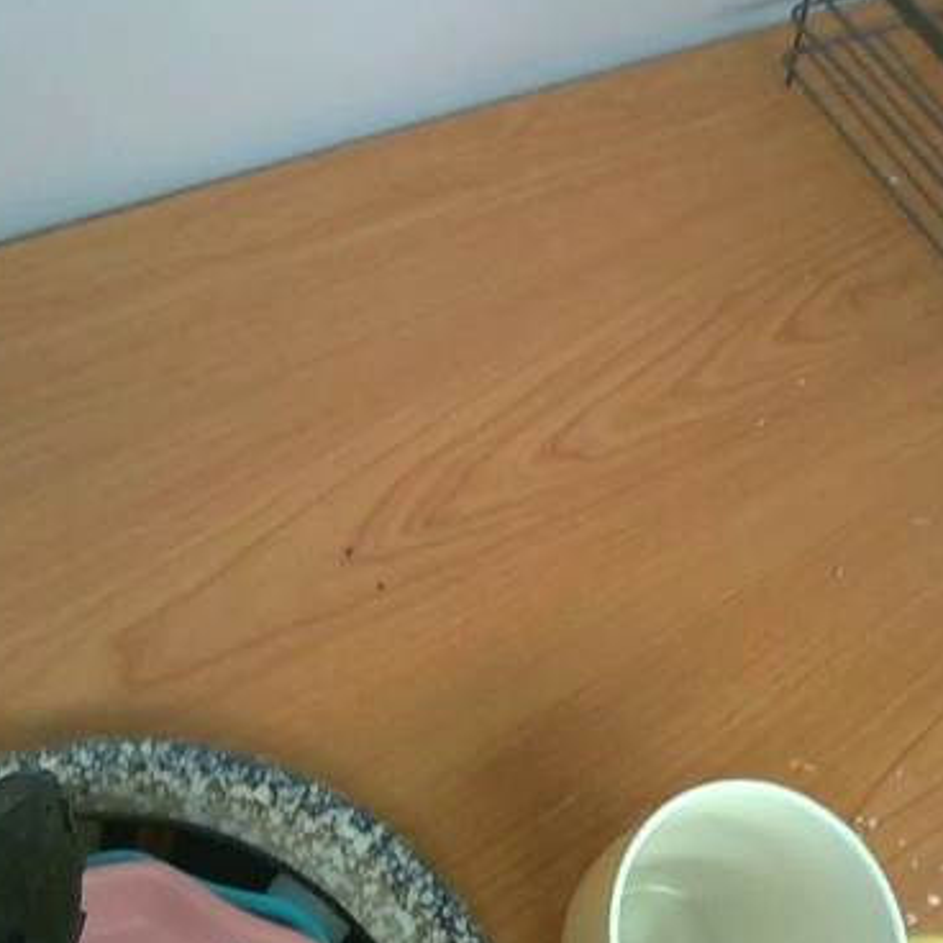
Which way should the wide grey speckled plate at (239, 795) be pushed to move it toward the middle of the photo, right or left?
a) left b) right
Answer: b
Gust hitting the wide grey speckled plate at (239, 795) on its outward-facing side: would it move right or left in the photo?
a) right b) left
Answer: a
